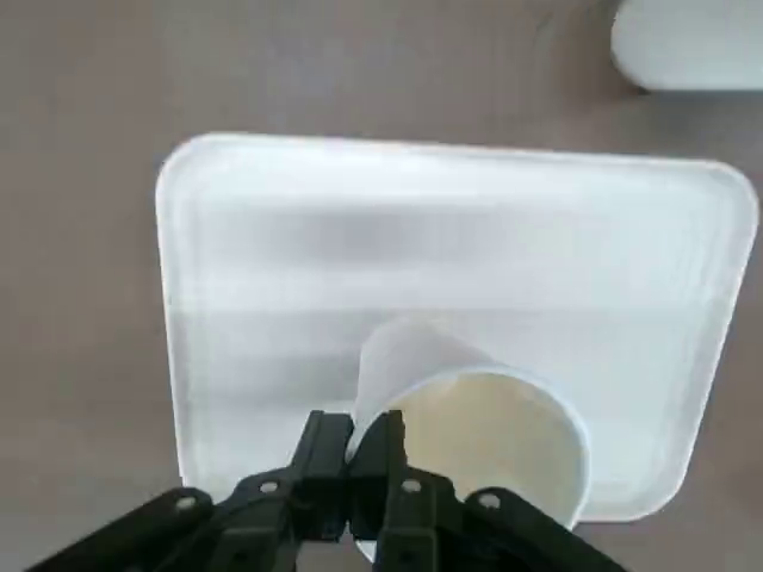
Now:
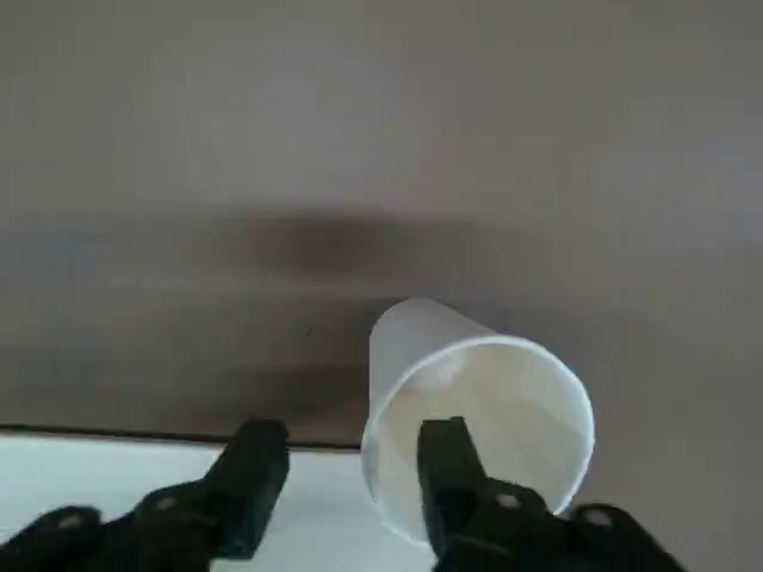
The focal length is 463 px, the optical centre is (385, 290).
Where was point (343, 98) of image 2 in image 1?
out of view
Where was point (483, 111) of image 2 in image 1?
out of view
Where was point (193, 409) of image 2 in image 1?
[420, 118]
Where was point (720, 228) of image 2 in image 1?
out of view
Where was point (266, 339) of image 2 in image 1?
[499, 28]
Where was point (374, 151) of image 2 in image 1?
out of view
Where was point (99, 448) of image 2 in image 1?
[327, 162]
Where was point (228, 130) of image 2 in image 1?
out of view
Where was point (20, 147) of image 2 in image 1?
out of view
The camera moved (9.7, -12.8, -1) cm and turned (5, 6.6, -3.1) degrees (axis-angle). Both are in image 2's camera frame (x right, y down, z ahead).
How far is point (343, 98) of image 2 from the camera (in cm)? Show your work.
Same point in image 1: out of view, so can't triangulate
Depth ≈ 22.5 cm
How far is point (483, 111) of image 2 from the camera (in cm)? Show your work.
Same point in image 1: out of view, so can't triangulate
Depth ≈ 23.5 cm
